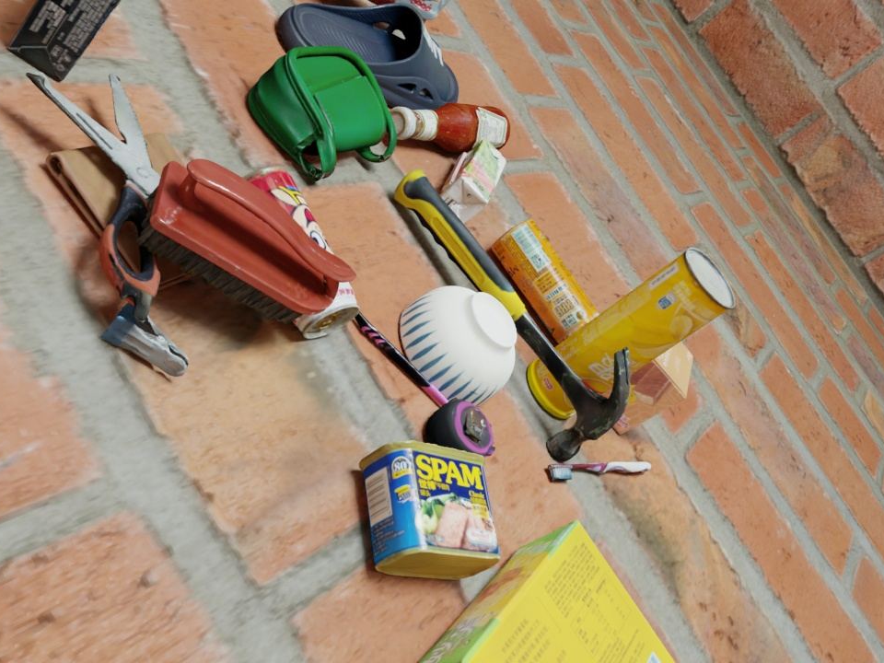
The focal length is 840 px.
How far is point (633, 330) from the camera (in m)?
0.80
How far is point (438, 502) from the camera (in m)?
0.60
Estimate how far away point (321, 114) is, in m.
0.78
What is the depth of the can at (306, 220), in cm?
67.3
